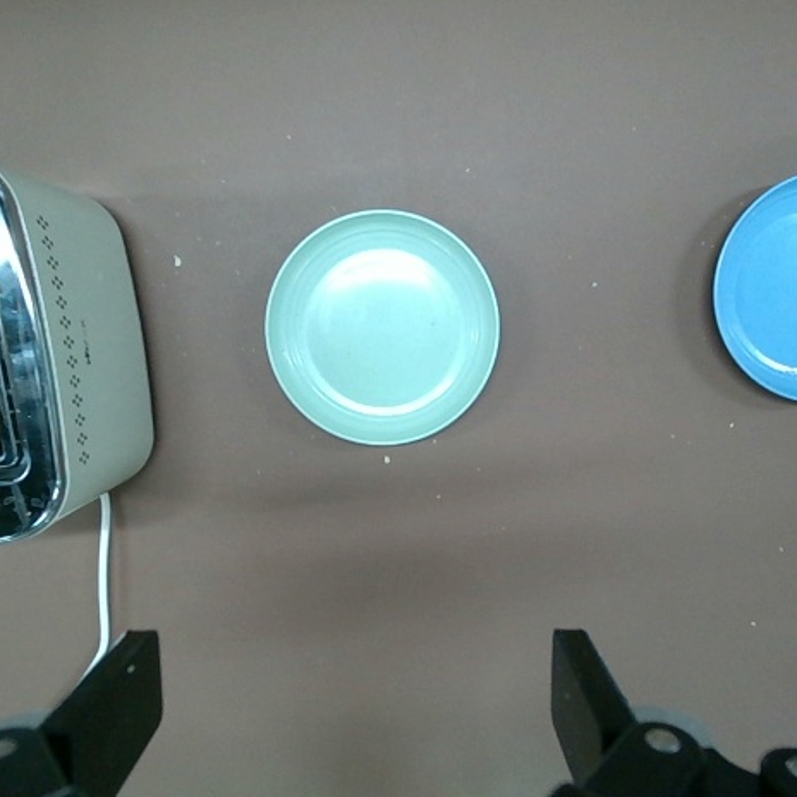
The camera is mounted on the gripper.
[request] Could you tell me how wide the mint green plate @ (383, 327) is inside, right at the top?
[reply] 18.5 centimeters
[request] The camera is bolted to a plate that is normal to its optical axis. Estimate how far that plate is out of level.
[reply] 7°
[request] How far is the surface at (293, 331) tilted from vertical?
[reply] 67°
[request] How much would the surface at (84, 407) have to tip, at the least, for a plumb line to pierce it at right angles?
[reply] 89°
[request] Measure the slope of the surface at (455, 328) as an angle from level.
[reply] 11°
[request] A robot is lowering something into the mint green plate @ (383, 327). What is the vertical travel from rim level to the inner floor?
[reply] 1.6 centimeters
